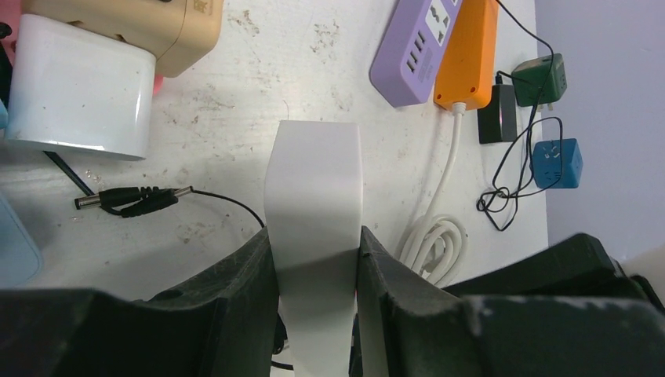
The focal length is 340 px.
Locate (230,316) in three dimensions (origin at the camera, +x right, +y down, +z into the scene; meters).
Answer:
(-0.021, 0.026, 0.072)

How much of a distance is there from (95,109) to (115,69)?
17mm

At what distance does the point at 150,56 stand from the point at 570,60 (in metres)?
0.73

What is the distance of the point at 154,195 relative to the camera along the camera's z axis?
17.3cm

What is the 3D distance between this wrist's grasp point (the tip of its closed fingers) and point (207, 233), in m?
0.08

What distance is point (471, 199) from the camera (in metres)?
0.42

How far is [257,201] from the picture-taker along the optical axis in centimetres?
22.1

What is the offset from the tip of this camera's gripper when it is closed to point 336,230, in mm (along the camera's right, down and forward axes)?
(7, -5, -42)

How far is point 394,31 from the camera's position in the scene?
0.29 meters

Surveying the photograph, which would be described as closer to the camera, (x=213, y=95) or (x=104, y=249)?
(x=104, y=249)

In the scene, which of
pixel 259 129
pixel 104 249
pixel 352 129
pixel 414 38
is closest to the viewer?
pixel 352 129

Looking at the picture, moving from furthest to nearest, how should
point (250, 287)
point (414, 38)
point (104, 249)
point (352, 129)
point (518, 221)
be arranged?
1. point (518, 221)
2. point (414, 38)
3. point (104, 249)
4. point (352, 129)
5. point (250, 287)

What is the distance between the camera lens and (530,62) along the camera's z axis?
0.52m

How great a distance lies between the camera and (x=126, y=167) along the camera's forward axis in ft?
0.56

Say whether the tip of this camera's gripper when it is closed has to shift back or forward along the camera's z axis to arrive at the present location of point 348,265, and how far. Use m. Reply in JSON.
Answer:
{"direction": "back", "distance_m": 0.029}

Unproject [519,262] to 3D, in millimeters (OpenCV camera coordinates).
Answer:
(102, 38, 181)

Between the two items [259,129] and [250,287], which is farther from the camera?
[259,129]

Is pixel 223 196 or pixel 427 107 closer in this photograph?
pixel 223 196

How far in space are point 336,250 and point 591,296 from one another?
0.459 ft

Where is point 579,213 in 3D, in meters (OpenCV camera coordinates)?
(0.482, 0.039, 0.651)

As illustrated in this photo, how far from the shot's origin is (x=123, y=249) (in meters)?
0.17

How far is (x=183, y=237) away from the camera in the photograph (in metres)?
0.19

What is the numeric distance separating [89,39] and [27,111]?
3.2 centimetres

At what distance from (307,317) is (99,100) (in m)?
0.12

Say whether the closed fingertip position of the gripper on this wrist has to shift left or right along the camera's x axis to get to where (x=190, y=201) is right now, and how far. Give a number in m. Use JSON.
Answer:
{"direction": "left", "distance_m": 0.074}

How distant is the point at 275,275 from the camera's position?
12.3 cm

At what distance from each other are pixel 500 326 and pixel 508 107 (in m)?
0.46
